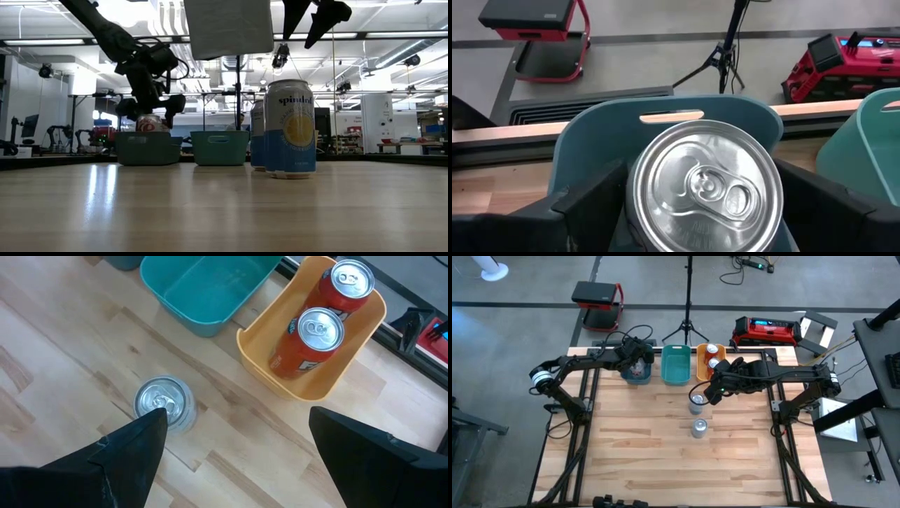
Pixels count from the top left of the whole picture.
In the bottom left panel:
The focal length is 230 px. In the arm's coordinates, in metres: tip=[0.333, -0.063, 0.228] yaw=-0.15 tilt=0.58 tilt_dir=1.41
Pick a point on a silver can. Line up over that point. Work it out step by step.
Silver can: at (162, 401)
Spot straight below the gripper: (227, 428)
Gap right in the image ≈ -0.070 m
Gap up in the image ≈ 0.024 m
Image right, in the arm's axes = (cos(yaw), sin(yaw)) = (cos(-0.15), sin(-0.15)) = (0.989, -0.149)
Image up, in the arm's axes = (-sin(yaw), cos(yaw)) = (0.149, 0.989)
Move = gap right × image right + gap up × image up = -0.070 × (0.989, -0.149) + 0.024 × (0.149, 0.989) = (-0.066, 0.034) m
New position = tip + move = (0.333, -0.063) + (-0.066, 0.034) = (0.267, -0.029) m
Length of the move = √((-0.066)² + 0.034²) = 0.074 m
Already lined up (within 0.02 m)? 0.074 ≥ 0.02, so no
